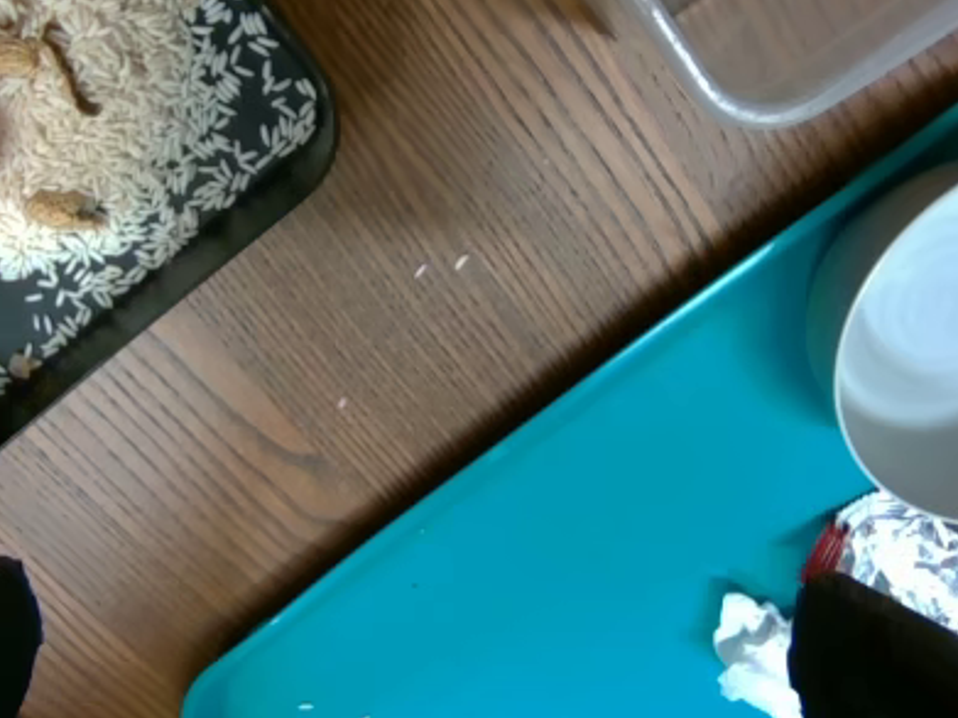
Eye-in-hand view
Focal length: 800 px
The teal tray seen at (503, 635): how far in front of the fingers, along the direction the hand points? about 160 millimeters
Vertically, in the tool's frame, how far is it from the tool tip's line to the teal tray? 182 millimeters down
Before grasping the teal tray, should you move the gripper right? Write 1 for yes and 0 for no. 1
